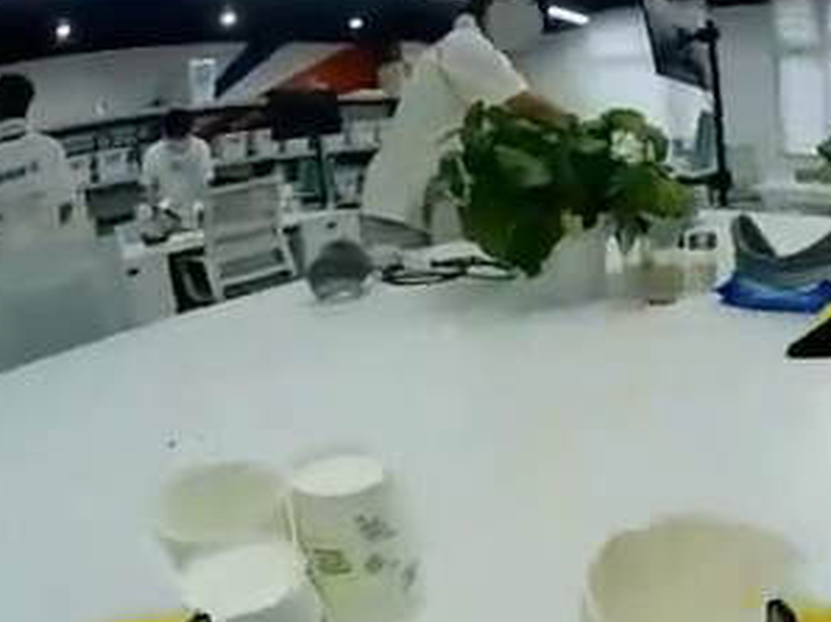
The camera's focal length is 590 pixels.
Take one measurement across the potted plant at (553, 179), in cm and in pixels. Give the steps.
Real size: about 30.4 cm
Edge pixels: (459, 132), (648, 227)
Size in pixels = sqrt((648 - 459)^2 + (227 - 132)^2) = 212 px
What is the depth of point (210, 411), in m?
0.571
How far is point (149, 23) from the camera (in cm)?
418.7
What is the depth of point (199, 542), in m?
0.220
